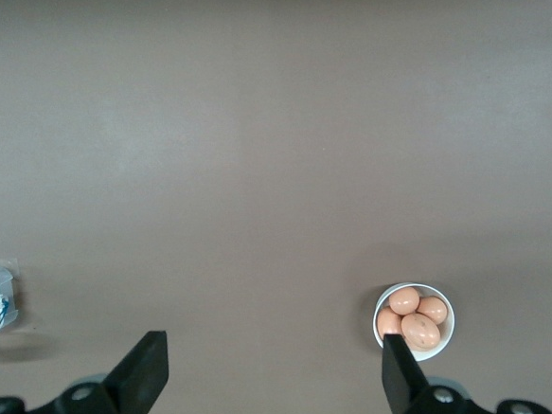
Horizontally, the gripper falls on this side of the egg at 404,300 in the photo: left
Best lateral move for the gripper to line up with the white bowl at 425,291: right.
